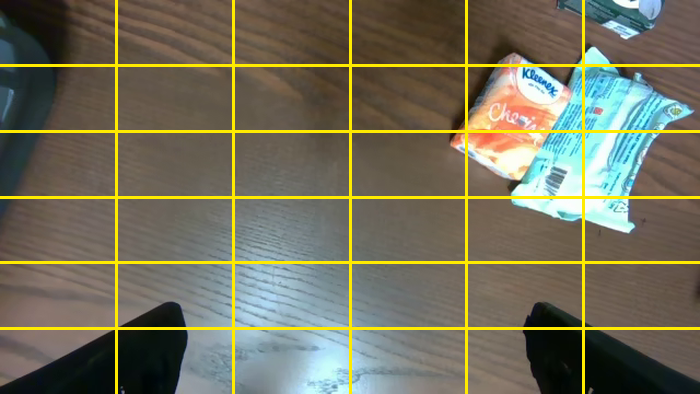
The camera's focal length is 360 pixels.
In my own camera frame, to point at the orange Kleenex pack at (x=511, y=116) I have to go up.
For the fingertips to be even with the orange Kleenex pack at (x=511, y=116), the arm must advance 0.171 metres.
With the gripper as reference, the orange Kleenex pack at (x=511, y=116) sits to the right.
